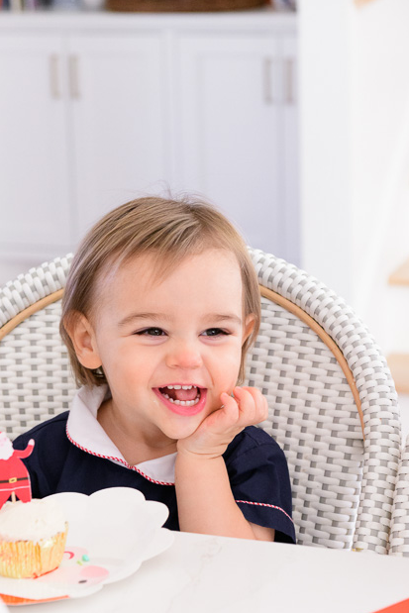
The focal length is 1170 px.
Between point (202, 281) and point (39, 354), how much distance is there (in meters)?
0.29

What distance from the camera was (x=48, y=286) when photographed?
148 centimetres

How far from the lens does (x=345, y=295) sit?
2764mm

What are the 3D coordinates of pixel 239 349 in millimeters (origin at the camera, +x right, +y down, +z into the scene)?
(38, 47, 1297)

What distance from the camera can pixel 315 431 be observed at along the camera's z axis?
1.38 m

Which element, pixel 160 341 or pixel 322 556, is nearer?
pixel 322 556

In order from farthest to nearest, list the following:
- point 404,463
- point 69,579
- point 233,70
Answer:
point 233,70, point 404,463, point 69,579

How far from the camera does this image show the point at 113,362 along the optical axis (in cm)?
132

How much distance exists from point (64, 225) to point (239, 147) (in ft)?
2.56

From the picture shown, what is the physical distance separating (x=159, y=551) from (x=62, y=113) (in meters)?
3.63

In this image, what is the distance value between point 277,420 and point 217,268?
0.73 ft

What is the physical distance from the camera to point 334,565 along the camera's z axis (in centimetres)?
100

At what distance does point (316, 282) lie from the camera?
4.62 ft

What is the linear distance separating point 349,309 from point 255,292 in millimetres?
112

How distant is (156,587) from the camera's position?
3.16 feet

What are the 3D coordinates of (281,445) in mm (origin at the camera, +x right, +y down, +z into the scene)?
(93, 167, 1405)

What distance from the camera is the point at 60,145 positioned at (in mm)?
4505

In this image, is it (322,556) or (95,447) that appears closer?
(322,556)

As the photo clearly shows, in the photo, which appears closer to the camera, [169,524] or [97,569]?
[97,569]

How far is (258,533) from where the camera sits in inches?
50.5

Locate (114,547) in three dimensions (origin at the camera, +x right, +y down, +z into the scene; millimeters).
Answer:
(-80, 215, 1038)

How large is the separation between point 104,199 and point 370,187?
182cm

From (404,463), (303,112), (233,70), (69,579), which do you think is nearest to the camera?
(69,579)
